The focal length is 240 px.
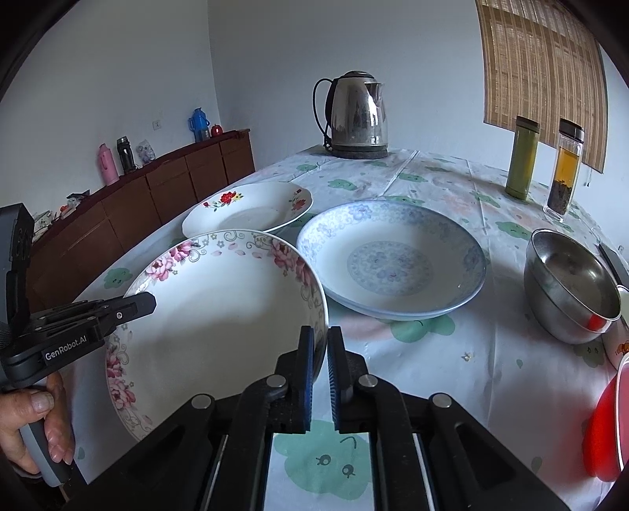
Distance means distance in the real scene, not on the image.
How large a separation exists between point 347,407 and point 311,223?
193mm

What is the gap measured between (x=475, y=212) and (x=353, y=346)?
30.5 cm

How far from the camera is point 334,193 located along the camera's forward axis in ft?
1.240

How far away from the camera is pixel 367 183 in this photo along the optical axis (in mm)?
410

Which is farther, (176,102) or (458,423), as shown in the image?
(176,102)

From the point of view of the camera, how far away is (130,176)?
1292mm

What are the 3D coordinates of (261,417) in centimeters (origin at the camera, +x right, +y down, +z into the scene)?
(-1.6, 4.2, 5.9)

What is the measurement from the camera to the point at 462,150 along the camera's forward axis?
134.8 cm

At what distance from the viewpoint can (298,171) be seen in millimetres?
500

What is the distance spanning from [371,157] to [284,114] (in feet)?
5.755

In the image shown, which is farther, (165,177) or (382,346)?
(165,177)

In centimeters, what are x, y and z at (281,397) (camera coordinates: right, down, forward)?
(-1.2, 4.2, 7.2)

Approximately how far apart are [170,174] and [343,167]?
1.684 m

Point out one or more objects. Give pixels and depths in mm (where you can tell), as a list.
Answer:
- blue-patterned plate (393, 259): 230 mm
- tea bottle (564, 169)
- wooden sideboard (157, 196): 1506 mm
- green bottle (521, 157)
- steel kettle (358, 114): 514 mm
- red dish (602, 425)

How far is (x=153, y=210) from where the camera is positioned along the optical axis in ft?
4.950

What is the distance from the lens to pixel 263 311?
0.545 feet

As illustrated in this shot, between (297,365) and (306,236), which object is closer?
(297,365)

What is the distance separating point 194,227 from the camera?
0.950 ft
